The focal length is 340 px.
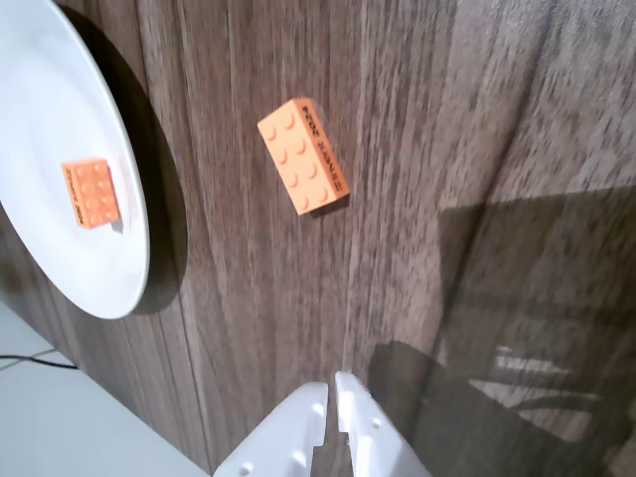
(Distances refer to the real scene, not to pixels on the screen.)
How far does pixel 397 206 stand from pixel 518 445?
0.094 m

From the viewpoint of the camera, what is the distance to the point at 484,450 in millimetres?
129

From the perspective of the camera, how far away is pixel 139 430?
0.343m

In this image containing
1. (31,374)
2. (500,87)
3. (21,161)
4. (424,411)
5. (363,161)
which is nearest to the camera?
(500,87)

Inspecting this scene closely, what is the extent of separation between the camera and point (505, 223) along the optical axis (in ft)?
0.323

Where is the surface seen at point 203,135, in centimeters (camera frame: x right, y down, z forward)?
(-3.9, -5.6, 15.6)

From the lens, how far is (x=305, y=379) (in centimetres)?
17.3

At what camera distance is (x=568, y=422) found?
4.25 inches

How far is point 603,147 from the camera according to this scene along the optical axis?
0.081m

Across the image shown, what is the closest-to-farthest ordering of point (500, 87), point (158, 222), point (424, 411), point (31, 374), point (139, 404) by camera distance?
point (500, 87) → point (424, 411) → point (158, 222) → point (139, 404) → point (31, 374)

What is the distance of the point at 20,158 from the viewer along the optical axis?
244mm

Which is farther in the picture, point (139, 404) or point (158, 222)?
point (139, 404)

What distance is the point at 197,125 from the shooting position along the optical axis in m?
0.156

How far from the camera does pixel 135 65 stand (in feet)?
0.542

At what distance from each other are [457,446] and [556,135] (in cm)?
11.5

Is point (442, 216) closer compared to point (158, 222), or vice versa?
point (442, 216)

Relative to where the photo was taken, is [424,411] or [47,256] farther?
[47,256]

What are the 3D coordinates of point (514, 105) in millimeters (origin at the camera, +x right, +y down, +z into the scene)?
(57, -39, 88)

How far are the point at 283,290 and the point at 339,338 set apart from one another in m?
0.033

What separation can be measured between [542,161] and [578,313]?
0.044 m

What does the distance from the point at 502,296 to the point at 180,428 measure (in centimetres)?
27.8

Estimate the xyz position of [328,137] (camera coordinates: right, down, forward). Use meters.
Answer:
(0.013, -0.043, 0.120)

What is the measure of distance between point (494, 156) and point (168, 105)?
0.139 m
